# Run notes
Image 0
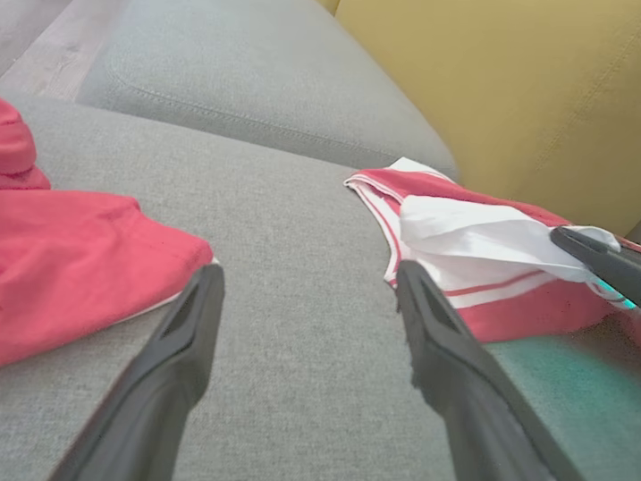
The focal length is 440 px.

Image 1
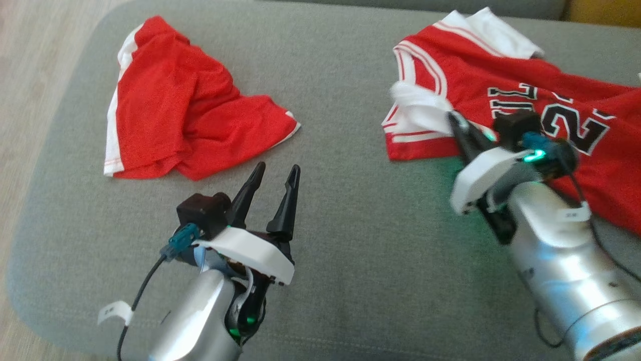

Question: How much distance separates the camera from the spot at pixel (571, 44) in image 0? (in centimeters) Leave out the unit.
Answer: 60.6

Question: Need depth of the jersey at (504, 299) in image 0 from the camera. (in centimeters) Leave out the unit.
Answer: 28.6

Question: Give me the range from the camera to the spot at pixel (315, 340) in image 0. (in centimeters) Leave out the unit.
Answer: 23.0

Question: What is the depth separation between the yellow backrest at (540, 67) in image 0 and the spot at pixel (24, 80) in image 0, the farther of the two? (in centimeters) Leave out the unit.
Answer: 40.2

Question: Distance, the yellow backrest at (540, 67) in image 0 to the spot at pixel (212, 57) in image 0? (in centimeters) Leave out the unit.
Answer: 47.5

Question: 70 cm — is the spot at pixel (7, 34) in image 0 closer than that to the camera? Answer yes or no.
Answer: No

